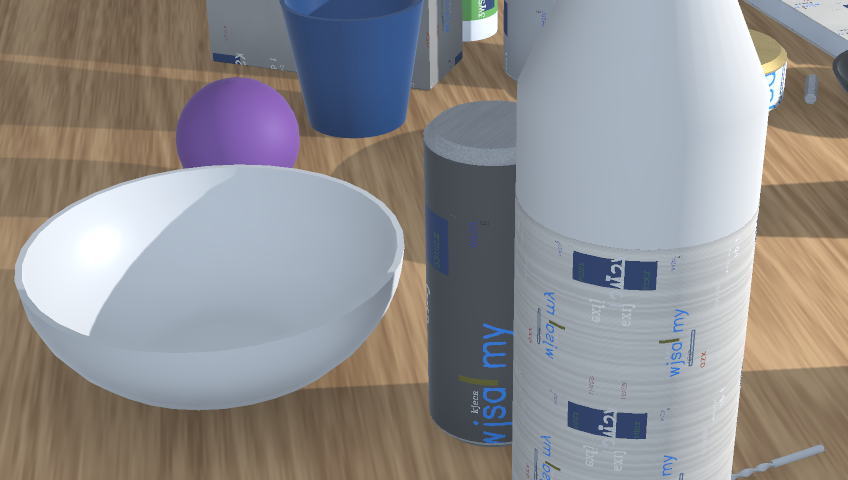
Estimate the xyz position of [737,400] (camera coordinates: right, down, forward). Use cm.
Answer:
(10.3, 5.3, 47.0)

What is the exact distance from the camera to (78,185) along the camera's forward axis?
31.64 inches

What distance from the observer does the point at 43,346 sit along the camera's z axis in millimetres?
656

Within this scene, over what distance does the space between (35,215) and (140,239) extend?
118mm

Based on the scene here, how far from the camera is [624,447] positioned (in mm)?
451

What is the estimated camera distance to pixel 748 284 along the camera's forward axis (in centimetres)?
44.8

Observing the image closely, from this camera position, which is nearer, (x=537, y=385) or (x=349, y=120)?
(x=537, y=385)

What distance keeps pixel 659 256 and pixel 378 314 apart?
19.8 centimetres

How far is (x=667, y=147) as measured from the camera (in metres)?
0.401

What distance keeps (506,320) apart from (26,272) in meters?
0.213

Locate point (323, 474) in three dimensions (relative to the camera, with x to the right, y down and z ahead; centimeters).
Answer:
(-4.0, 9.4, 56.9)

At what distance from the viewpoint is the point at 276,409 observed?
60.9cm

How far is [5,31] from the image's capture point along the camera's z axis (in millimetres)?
1028

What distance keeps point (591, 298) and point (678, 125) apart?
62mm

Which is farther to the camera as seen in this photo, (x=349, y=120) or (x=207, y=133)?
(x=349, y=120)

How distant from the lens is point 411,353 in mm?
645

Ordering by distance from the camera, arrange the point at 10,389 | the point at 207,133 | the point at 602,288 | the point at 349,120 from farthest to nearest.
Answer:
the point at 349,120
the point at 207,133
the point at 10,389
the point at 602,288
